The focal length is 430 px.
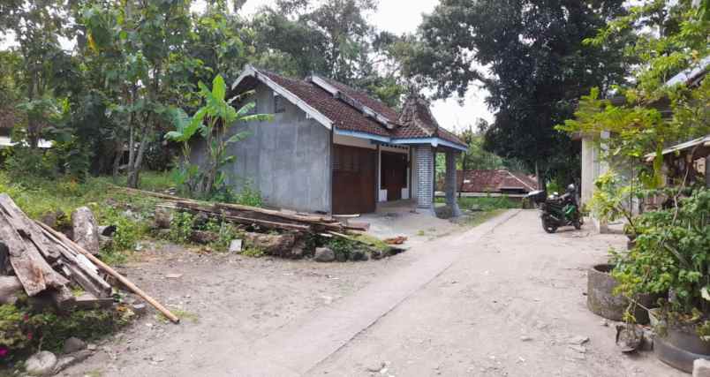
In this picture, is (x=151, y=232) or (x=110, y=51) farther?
(x=110, y=51)

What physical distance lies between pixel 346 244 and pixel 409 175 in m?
11.3

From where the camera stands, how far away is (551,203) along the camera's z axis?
37.3ft

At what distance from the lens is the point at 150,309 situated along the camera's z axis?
495 centimetres

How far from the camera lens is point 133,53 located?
473 inches

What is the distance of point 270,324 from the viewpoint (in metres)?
4.87

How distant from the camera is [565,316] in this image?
4.93 meters

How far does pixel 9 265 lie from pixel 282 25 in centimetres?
2278

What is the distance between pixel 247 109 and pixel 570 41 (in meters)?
15.9

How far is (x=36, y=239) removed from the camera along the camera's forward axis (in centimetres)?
485

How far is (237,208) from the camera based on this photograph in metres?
8.87

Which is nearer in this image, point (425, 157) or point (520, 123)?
point (425, 157)

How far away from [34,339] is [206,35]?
11.9 meters

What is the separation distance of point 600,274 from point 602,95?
18.9 meters

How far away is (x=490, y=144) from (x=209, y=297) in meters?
20.8

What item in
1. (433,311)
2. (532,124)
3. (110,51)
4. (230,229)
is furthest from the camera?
(532,124)

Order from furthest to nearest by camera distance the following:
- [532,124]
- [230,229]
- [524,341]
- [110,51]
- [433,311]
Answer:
[532,124]
[110,51]
[230,229]
[433,311]
[524,341]

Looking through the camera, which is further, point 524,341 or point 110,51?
point 110,51

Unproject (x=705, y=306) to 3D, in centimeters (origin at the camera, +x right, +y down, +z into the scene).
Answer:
(305, 103, 376)

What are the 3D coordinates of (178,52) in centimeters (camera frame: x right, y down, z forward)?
(-544, -420, 1332)

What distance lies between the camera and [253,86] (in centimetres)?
1414

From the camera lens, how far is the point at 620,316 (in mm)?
4707

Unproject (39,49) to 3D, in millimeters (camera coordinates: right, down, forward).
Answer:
(-8787, -3883, 12016)
